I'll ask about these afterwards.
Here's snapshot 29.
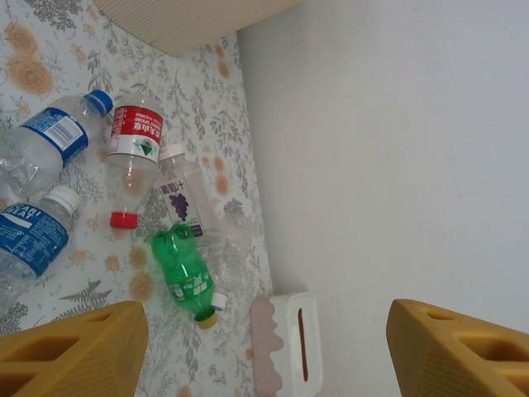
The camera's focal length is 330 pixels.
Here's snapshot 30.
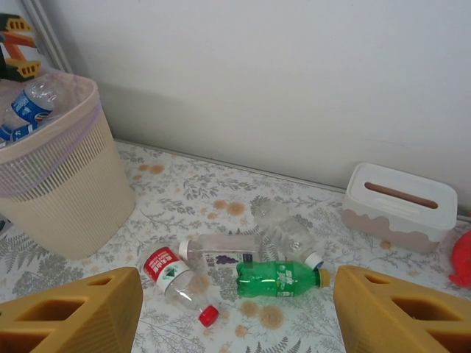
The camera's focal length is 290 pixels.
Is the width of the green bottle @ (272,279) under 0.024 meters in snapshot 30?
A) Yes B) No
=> B
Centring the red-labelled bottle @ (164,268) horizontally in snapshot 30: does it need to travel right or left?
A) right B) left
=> A
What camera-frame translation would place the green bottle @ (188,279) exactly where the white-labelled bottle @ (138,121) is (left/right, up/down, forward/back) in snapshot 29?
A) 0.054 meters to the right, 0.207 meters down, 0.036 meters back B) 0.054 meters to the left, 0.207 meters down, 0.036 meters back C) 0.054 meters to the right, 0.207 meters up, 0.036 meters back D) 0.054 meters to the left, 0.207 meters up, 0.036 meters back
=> D
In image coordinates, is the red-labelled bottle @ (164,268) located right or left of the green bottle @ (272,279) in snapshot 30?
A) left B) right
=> A
